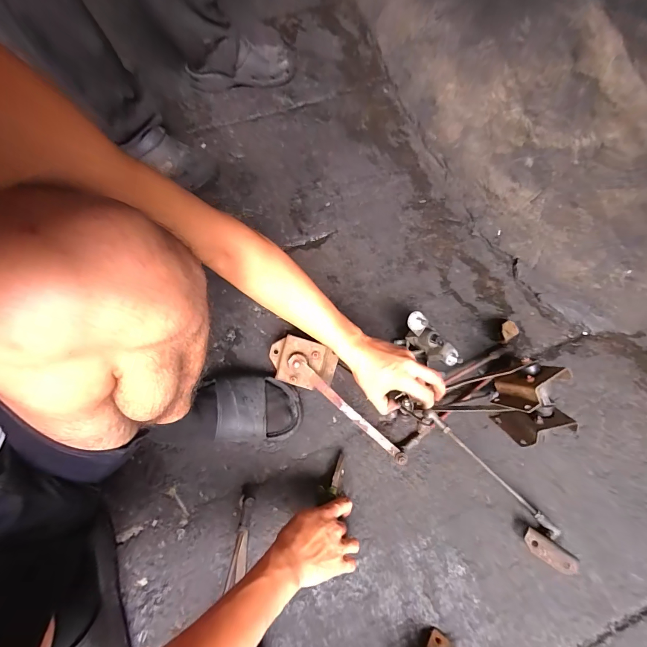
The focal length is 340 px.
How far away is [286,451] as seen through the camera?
57.6 cm

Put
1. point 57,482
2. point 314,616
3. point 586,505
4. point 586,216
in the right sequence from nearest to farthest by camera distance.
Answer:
point 57,482 < point 314,616 < point 586,505 < point 586,216

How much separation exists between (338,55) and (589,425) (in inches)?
44.39

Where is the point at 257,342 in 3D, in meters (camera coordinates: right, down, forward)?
(-0.126, 0.036, 0.644)

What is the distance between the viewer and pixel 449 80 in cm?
82.1

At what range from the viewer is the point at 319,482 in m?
0.55

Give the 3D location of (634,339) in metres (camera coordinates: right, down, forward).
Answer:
(0.603, 0.030, 0.657)

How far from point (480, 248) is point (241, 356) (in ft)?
1.82

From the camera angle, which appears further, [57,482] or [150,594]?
[150,594]

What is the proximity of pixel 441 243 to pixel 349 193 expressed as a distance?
240mm

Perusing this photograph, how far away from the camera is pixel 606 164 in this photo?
0.72 m

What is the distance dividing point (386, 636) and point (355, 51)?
1395 mm

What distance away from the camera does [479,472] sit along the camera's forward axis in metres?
0.56

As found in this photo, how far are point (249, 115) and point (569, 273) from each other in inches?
33.49

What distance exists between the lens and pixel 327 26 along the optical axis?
3.460 ft

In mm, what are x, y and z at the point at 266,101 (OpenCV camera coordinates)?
(-155, -599, 915)

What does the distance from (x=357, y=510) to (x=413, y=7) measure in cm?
131.7

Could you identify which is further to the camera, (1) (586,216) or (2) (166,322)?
(1) (586,216)

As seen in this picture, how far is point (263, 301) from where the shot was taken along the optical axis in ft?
1.48

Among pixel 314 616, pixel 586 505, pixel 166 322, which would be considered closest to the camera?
pixel 166 322

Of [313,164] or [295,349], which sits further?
[313,164]

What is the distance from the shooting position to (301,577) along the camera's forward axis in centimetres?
40.2

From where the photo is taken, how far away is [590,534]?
1.738ft
